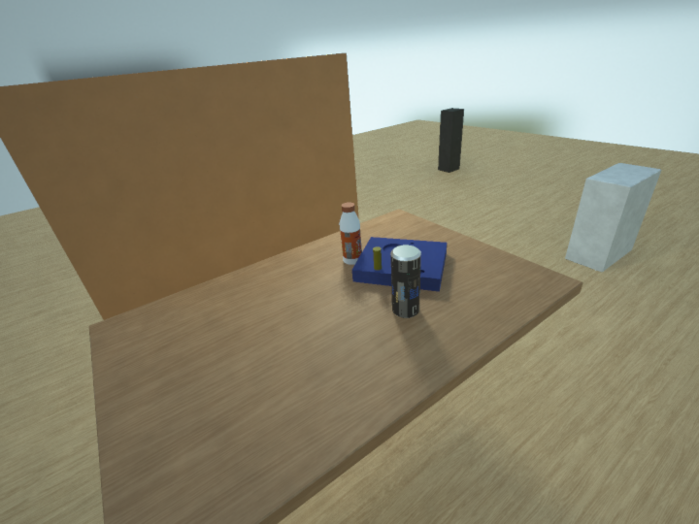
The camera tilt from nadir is 59 deg.
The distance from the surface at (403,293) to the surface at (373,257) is 193 mm.
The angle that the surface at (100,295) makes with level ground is 90 deg.
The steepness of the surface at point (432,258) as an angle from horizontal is 0 deg.
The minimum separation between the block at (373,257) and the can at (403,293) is 50 mm.
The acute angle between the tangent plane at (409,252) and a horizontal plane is 2 deg.
